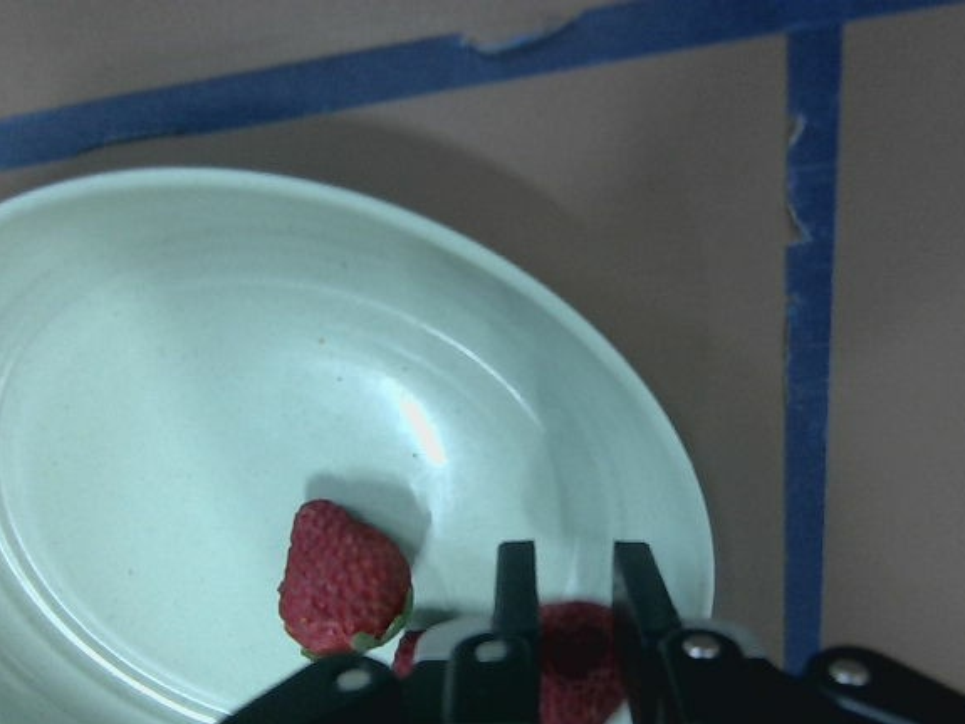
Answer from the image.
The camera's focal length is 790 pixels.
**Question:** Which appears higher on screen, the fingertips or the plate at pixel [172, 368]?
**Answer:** the plate at pixel [172, 368]

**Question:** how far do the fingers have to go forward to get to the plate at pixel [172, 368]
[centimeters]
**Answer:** 2.5

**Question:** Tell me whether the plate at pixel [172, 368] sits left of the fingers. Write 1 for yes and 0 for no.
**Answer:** 1

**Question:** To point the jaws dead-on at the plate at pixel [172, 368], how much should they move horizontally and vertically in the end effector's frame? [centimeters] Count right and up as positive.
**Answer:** (-9.1, 4.1)

